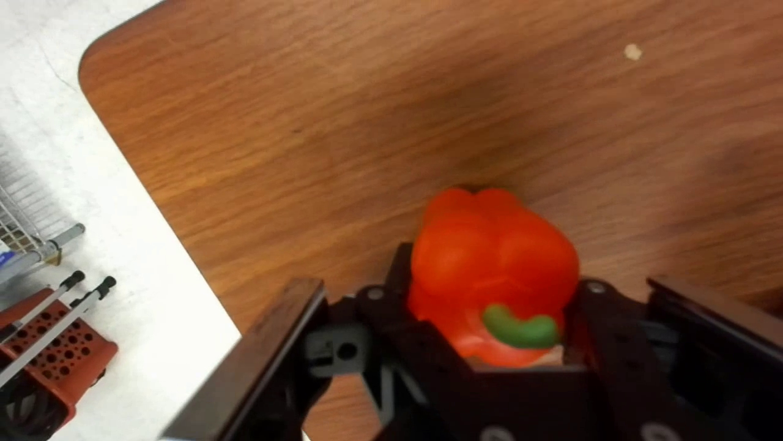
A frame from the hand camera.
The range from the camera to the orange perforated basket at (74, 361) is 111.2 centimeters.
